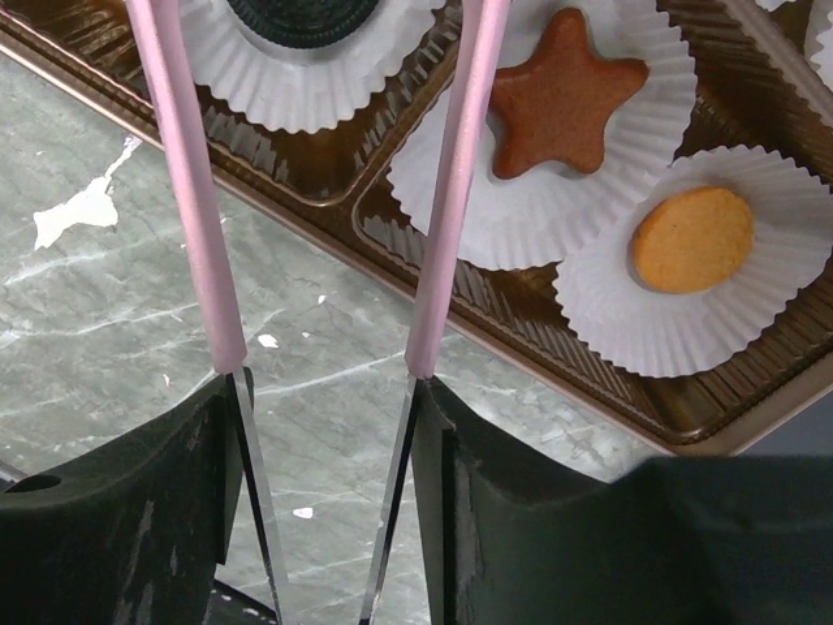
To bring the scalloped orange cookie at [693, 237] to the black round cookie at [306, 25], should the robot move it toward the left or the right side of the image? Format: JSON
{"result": "left"}
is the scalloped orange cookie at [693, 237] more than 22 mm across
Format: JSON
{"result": true}
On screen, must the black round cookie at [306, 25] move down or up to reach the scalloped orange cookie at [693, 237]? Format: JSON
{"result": "down"}
